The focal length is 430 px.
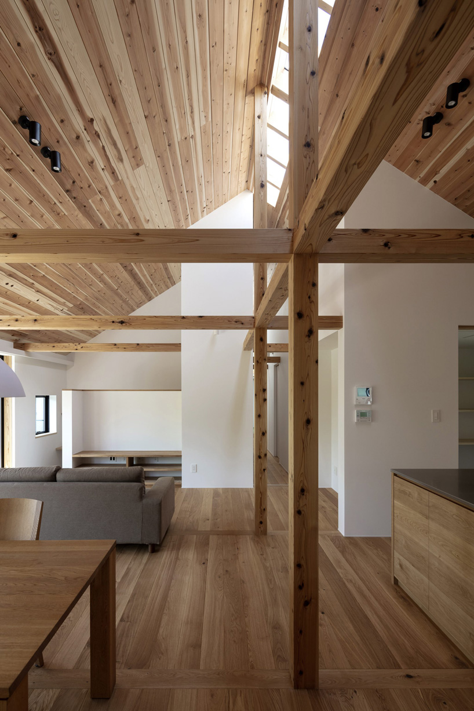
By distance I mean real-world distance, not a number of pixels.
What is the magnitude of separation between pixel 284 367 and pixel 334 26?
592 centimetres

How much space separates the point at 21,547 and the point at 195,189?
4651mm

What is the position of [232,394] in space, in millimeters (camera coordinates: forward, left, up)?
(6555, 75, -594)

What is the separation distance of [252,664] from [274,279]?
7.36 ft

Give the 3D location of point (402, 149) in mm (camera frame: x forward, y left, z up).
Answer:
(3955, -1528, 1900)

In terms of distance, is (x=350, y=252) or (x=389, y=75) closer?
(x=389, y=75)

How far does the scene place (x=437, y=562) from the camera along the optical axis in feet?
8.45

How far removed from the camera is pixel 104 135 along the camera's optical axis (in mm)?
3504

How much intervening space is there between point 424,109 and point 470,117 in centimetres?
34

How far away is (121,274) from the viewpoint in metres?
6.49

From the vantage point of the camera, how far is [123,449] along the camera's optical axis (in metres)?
8.42

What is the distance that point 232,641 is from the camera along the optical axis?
2.51 metres

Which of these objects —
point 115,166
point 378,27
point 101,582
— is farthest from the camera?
point 115,166

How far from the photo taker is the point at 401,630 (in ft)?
8.64

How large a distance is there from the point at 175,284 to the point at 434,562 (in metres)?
7.27

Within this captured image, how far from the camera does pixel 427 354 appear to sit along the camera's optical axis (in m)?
4.21

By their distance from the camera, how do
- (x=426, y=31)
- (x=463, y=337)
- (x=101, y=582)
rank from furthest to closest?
1. (x=463, y=337)
2. (x=101, y=582)
3. (x=426, y=31)

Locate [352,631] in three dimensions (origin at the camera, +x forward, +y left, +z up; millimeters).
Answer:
(2615, -703, -1685)

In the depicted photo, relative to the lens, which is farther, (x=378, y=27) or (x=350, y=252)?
(x=350, y=252)

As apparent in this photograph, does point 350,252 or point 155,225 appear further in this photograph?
point 155,225

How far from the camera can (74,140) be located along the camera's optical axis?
132 inches

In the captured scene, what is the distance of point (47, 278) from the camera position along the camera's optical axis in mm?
5375

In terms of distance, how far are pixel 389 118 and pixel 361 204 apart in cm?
343
